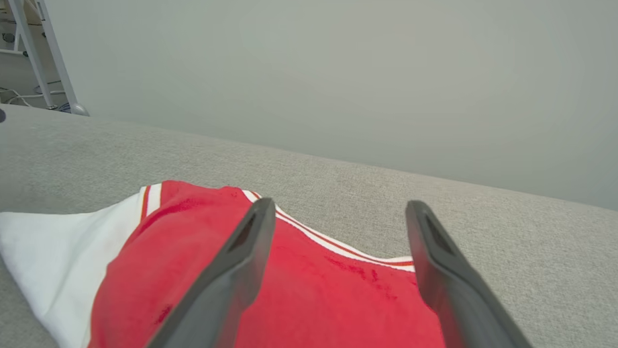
Quick one: pixel column 4, row 39 or pixel column 574, row 63, which is farther out from the camera? -> Pixel column 4, row 39.
how far away is pixel column 358, row 153 from the plain pale wall at column 370, row 39 -> Around 201 mm.
Guess how far pixel column 254, row 82 is from the lens. -> Around 612 mm.
Which is the more faraway one, the plain pale wall at column 370, row 39 or pixel column 358, row 153? -> Pixel column 358, row 153.
Say the depth of pixel column 314, row 107. -> Around 599 mm.
pixel column 437, row 52 or pixel column 76, row 24 nearer to camera -> Pixel column 437, row 52.
